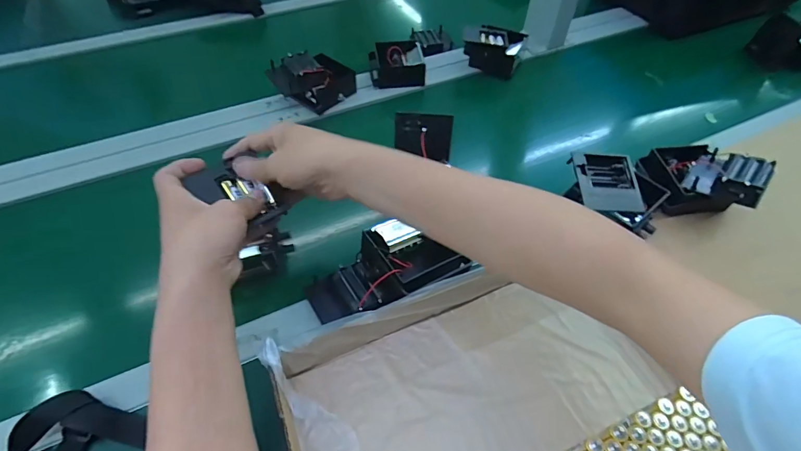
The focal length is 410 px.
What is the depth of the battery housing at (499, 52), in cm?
73.8
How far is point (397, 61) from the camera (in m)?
0.696
